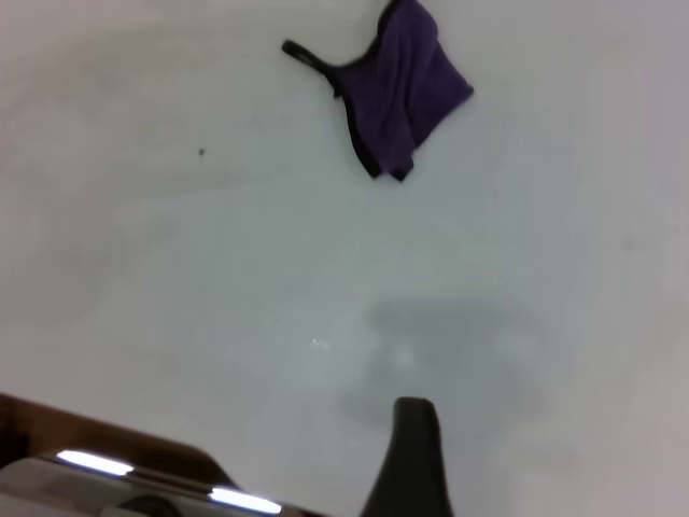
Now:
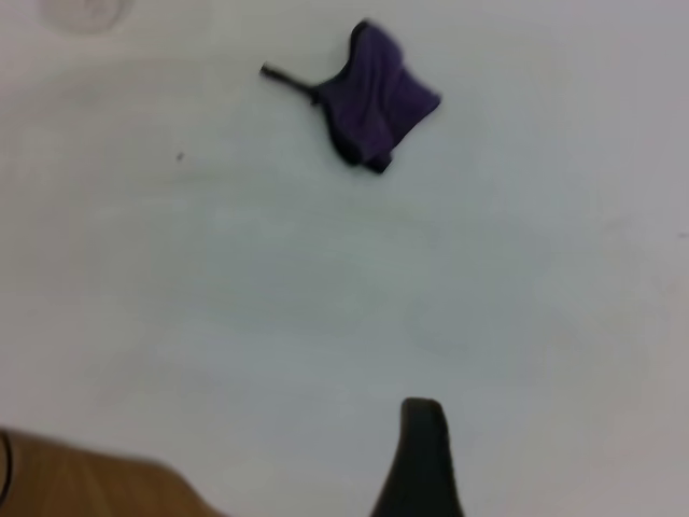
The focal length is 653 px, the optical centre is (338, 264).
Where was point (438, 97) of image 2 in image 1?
[469, 90]
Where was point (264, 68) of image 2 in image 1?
[286, 45]
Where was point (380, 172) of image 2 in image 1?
[400, 180]
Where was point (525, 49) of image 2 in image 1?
[575, 18]
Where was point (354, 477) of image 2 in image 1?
[355, 481]
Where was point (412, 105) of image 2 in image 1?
[440, 97]
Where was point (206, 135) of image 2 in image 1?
[226, 129]
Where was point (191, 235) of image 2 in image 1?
[215, 245]
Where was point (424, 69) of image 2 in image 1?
[459, 46]
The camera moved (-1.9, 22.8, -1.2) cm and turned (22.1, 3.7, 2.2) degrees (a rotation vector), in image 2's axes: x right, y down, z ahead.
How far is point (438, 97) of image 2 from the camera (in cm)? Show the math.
Same point in image 1: (469, 90)
Lens distortion: small
With the camera's turn undone = (469, 90) rotated by (-22.1, -3.7, -2.2) degrees = (420, 343)
Shift in y = 343 − 97 = 246 px
Pixels from centre = 343 − 264 = 79 px
Depth = (focal length × move down − pixels from centre × move ahead) / shift = (653 × 22.8 − 79 × (-1.2)) / 246 = (14888.4 − (-94.8)) / 246 = 14983.2 / 246 = 60.9 cm
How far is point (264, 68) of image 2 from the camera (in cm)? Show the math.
Same point in image 1: (286, 45)
Lens distortion: small
With the camera's turn undone = (286, 45) rotated by (-22.1, -3.7, -2.2) degrees = (243, 307)
Shift in y = 307 − 68 = 239 px
Pixels from centre = 307 − 264 = 43 px
Depth = (focal length × move down − pixels from centre × move ahead) / shift = (653 × 22.8 − 43 × (-1.2)) / 239 = (14888.4 − (-51.6)) / 239 = 14940 / 239 = 62.5 cm
